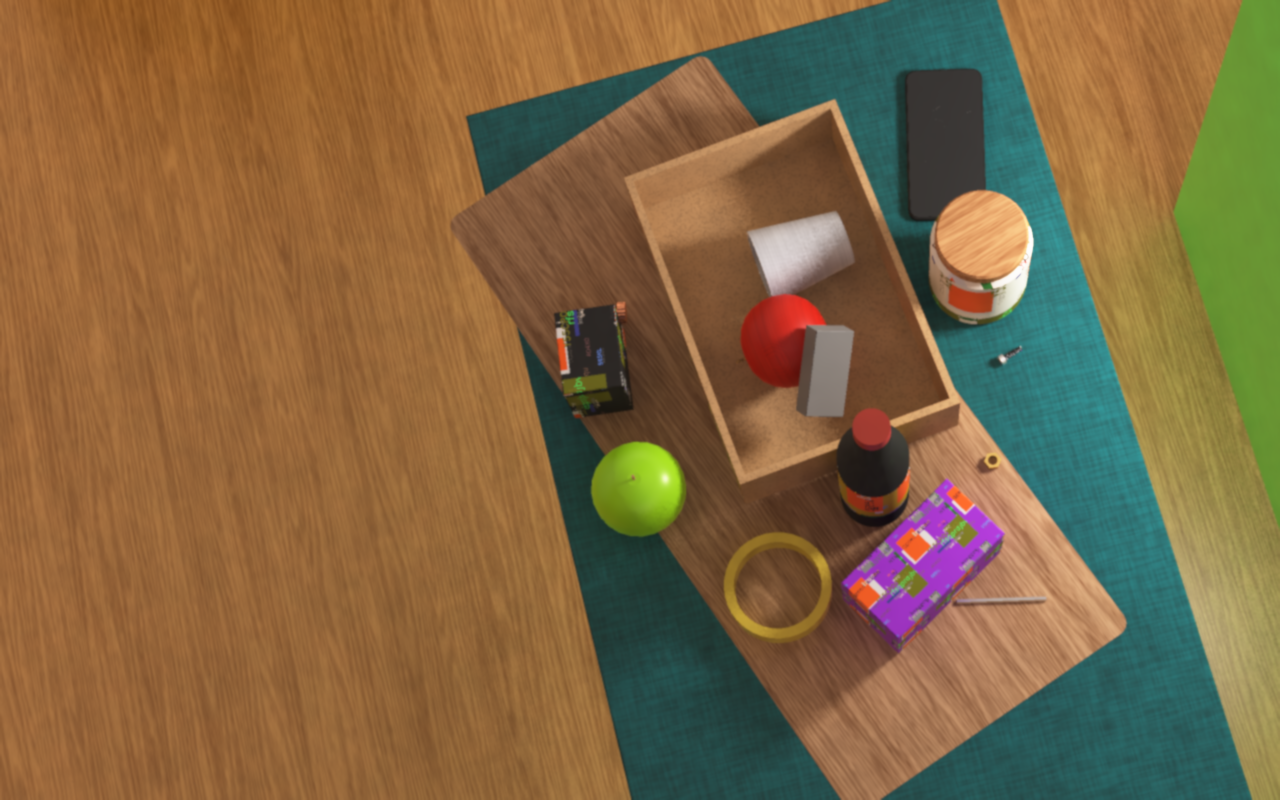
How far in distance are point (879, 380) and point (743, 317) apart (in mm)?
136

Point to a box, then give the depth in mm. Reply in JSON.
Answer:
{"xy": [922, 565], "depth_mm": 1958}

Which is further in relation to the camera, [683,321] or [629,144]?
[629,144]

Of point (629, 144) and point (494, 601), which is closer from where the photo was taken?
point (629, 144)

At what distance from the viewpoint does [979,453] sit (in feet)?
6.744

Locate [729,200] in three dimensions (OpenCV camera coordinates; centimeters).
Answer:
(8.2, -18.3, 214.0)

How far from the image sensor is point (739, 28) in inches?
124.18

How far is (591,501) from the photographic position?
6.830 ft

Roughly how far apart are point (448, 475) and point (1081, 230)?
878mm

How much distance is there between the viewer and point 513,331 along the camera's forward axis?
307.3cm

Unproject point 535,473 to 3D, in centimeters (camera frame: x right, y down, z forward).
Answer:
(-13.5, 9.5, 301.8)

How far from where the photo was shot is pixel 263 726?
2967 mm

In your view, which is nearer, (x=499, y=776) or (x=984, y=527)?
(x=984, y=527)

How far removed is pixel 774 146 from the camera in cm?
211.5

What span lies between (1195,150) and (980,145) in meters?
0.771

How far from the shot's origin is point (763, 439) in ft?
6.814

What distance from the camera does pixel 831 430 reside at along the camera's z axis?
2.072 m

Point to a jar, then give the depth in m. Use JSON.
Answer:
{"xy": [979, 257], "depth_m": 1.974}

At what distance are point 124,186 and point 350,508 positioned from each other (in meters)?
0.564
